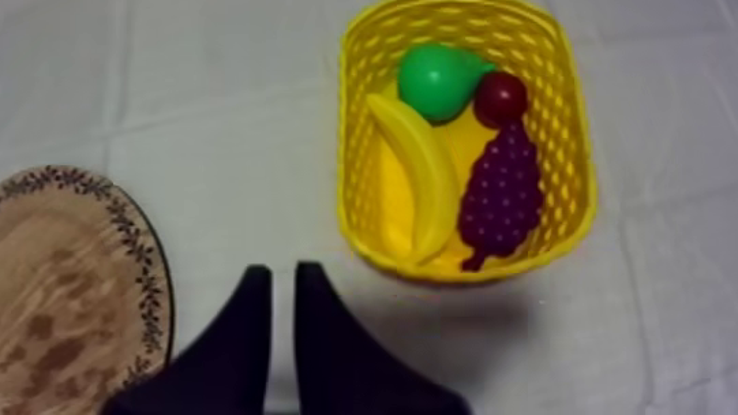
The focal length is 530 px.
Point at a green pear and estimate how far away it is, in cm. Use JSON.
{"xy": [438, 79], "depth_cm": 42.1}
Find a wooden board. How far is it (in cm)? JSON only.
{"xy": [48, 292], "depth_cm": 46.9}
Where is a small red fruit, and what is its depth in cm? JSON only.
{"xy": [499, 100], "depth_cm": 42.4}
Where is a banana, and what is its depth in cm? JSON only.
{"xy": [416, 175], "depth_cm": 43.5}
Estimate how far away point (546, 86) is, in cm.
40.4
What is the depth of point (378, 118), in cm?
43.6
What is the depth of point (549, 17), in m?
0.371
